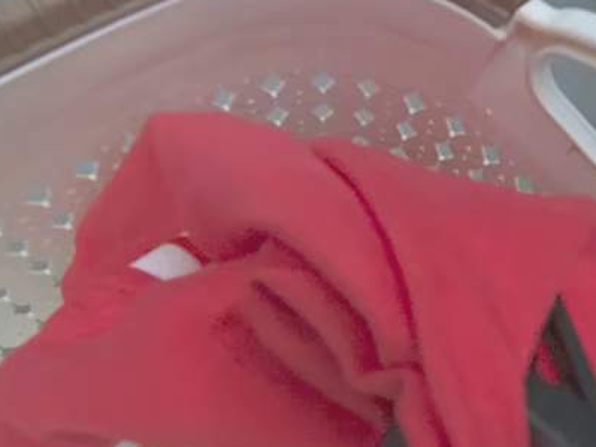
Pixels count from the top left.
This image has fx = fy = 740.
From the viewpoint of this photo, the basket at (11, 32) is 17.4 centimeters away.
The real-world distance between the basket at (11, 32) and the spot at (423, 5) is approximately 8.7 centimeters.
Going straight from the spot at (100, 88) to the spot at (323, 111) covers 5.6 centimeters.
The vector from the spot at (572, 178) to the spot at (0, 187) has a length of 14.4 centimeters.
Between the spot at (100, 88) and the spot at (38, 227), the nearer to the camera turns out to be the spot at (100, 88).
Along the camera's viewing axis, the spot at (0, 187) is 21.2 centimeters out.
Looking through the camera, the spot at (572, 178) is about 17.0 centimeters away.
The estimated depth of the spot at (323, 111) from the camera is 21.7 centimeters.
